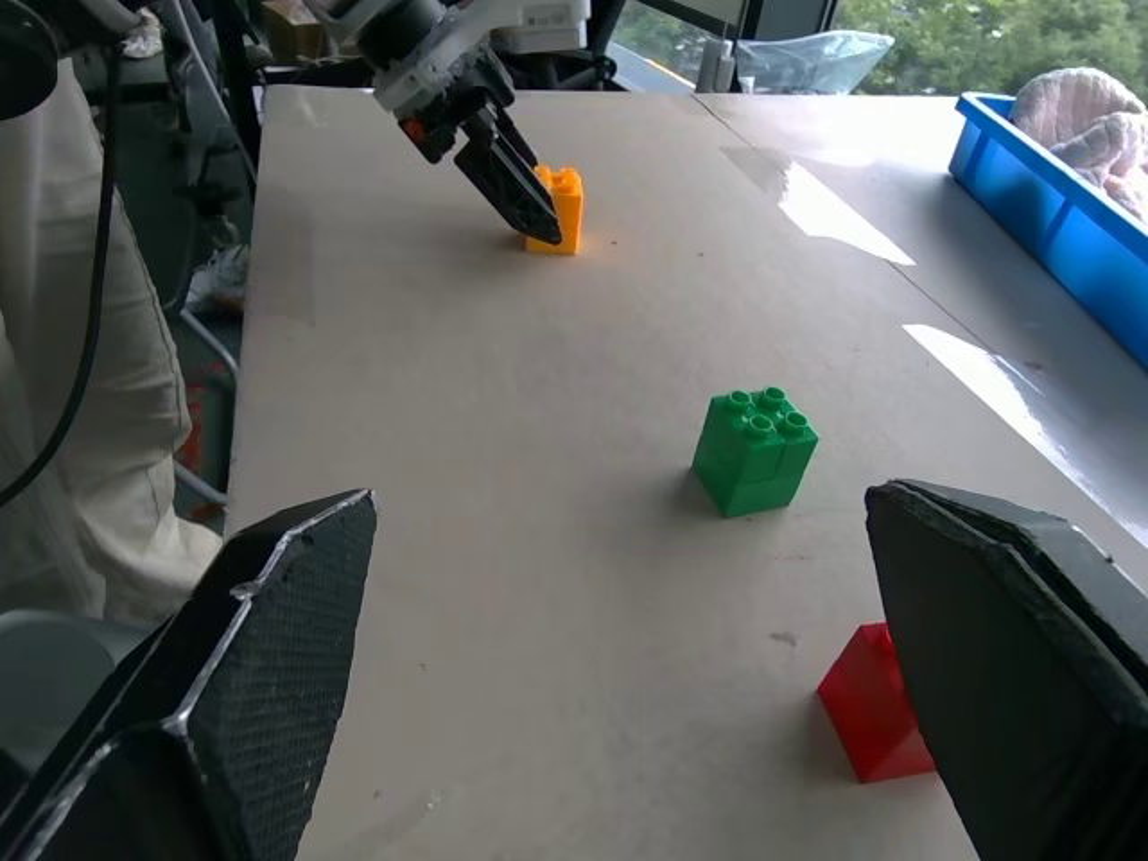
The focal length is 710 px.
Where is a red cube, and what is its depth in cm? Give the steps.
Position in the image: (872, 705)
Opposite edges: (847, 645), (891, 777)
Span in the image = √((891 - 847)² + (777 - 645)²) = 139 px
Actual span ≈ 3.7 cm
Depth = focal length × actual span / span in the image = 710 × 3.7 / 139 = 18.9 cm
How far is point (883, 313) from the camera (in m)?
0.397
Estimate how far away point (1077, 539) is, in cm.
7.1
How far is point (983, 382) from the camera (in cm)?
35.7
